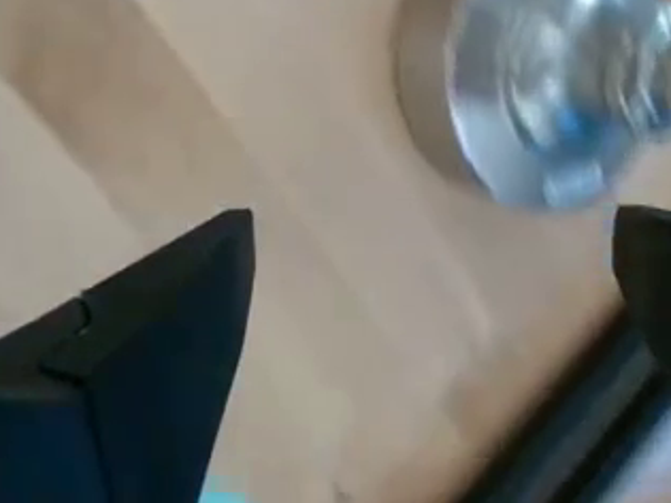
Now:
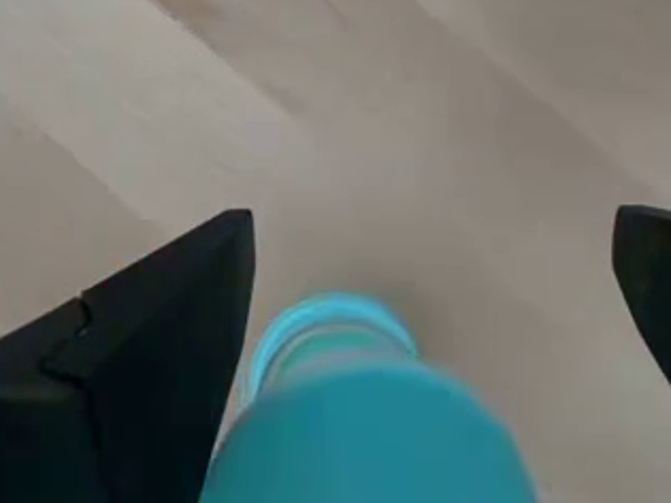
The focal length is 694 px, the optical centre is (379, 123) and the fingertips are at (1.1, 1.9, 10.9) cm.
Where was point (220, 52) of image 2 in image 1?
[81, 164]
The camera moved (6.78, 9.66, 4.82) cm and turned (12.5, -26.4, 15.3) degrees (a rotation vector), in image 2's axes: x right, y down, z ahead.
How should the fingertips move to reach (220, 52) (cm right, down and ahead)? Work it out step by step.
Match in image 1: (81, 164)
Lens distortion: small
Without the rotation = (81, 164) rotated by (-12.5, 26.4, -15.3) degrees = (450, 346)
Shift in y = 346 − 52 = 294 px
Pixels from centre = 346 − 123 = 223 px
Depth = (focal length × move down − pixels from centre × move ahead) / shift = (694 × 9.66 − 223 × 4.82) / 294 = (6704.04 − 1074.86) / 294 = 5629.18 / 294 = 19.1 cm
Right of the camera = (x − centre x) × depth / focal length = (220 − 379) × 19.1 / 694 = -4.4 cm
Down from the camera = (y − centre y) × depth / focal length = (52 − 123) × 19.1 / 694 = -2.0 cm
From the fingertips = (right, down, depth) − fingertips = (-4.4, -2.0, 19.1) − (1.1, 1.9, 10.9) = (-5.5, -3.9, 8.2) cm
Between the fingers? no
